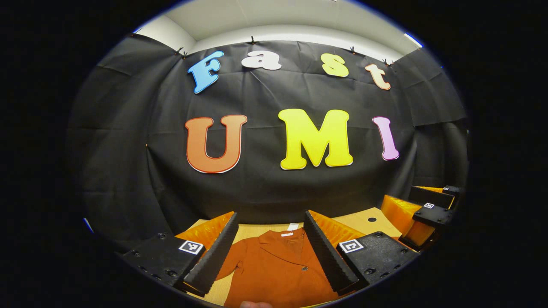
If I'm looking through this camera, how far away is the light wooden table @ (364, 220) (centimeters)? 51.3 cm
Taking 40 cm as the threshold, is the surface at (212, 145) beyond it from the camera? yep
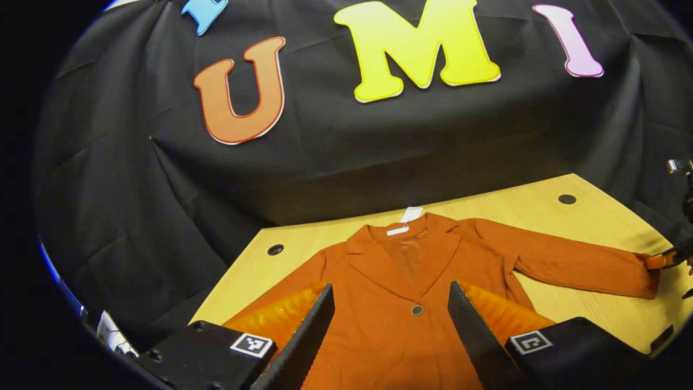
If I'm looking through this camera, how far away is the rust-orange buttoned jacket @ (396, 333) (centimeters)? 28.3 cm
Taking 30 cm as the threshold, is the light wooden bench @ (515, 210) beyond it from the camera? yep
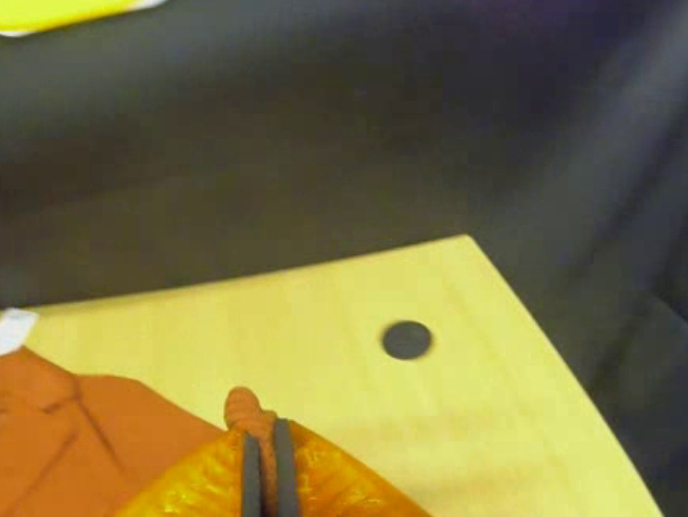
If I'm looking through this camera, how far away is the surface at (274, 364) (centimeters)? 49.1 cm
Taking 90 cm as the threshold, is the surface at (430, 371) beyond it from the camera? nope
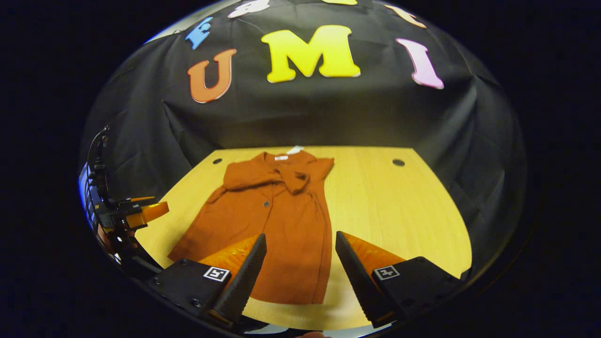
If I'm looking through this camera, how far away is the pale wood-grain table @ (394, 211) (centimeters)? 33.0 cm
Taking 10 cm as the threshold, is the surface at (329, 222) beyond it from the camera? yep
